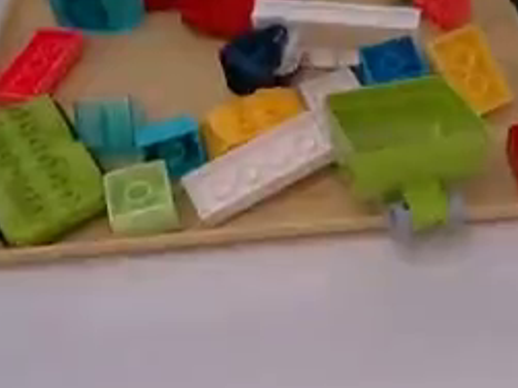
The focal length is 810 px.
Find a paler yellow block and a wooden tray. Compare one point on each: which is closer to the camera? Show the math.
Paler yellow block: at (232, 124), depth ≈ 43.8 cm
Wooden tray: at (164, 65), depth ≈ 50.6 cm
Compare the depths: 43.8 < 50.6
Closer: paler yellow block
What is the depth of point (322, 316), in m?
0.379
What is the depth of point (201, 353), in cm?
37.1
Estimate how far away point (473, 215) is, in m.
0.401
